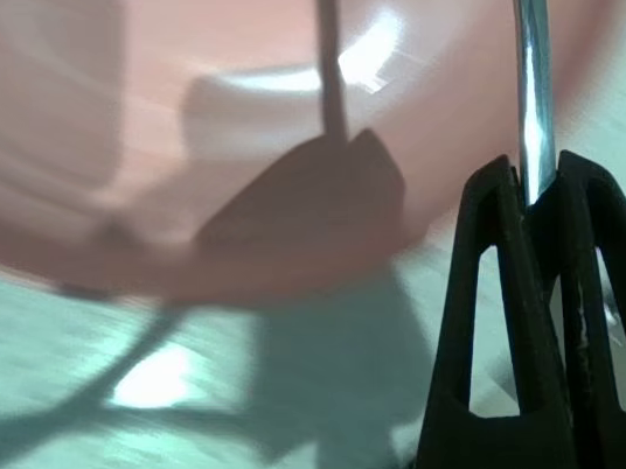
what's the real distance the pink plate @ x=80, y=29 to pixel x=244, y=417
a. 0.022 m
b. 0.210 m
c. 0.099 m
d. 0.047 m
c. 0.099 m
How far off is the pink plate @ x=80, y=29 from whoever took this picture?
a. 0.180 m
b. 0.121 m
a. 0.180 m
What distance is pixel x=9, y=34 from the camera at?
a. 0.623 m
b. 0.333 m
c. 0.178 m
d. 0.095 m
c. 0.178 m
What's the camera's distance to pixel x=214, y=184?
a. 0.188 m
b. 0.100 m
a. 0.188 m
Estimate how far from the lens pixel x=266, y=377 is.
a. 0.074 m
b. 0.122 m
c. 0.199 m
c. 0.199 m
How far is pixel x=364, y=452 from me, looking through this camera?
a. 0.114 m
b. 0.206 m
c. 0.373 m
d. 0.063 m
b. 0.206 m
